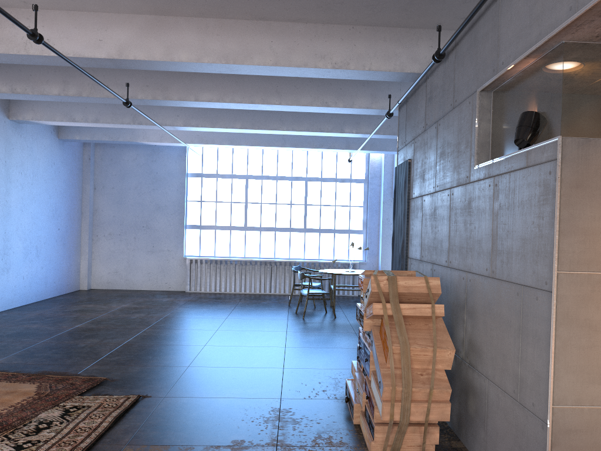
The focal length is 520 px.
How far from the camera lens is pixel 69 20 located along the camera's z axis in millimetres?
5757

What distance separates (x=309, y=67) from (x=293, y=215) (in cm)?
764

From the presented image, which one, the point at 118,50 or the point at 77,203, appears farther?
the point at 77,203

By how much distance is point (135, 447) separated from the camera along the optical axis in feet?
12.4

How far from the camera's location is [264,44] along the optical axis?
231 inches

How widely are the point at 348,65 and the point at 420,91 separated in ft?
2.84

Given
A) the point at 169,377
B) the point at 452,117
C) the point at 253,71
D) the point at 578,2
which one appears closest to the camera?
the point at 578,2

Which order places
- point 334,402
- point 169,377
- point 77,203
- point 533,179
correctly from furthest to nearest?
point 77,203 → point 169,377 → point 334,402 → point 533,179

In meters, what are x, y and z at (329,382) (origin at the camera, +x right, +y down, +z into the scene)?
(0.08, 1.56, 5.56)

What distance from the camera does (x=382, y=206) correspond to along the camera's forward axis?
42.6 feet

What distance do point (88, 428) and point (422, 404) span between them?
259 cm

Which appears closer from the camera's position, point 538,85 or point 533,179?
point 533,179

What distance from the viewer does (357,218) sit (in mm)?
13477

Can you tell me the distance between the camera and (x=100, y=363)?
19.8ft

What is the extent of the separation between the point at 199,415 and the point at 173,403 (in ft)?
1.34

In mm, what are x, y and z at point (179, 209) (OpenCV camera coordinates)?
(-3605, -680, 13122)

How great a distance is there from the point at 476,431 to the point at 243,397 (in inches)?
87.8

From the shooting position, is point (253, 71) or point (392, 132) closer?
point (253, 71)

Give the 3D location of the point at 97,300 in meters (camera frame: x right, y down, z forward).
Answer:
(-4.80, 1.35, 11.09)

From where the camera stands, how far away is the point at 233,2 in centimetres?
540

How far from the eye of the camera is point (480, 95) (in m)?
3.93

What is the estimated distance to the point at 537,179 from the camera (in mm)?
2924

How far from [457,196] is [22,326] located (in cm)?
711
